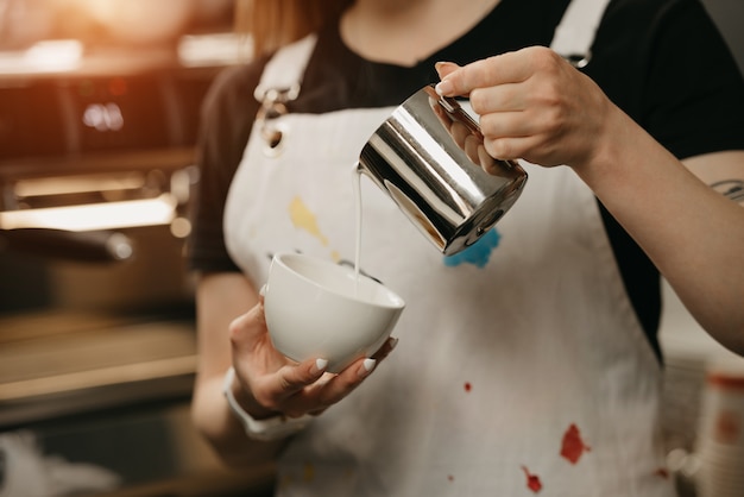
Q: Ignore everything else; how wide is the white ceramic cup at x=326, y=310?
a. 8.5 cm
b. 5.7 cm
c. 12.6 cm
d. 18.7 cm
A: a
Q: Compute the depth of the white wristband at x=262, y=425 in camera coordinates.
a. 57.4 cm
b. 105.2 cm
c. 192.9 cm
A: b
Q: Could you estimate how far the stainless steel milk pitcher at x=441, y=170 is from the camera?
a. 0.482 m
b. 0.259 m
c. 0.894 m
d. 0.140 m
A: c
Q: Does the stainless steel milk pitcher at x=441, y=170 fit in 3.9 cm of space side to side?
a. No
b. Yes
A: a
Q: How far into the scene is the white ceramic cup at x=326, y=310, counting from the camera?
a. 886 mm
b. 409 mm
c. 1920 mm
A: a
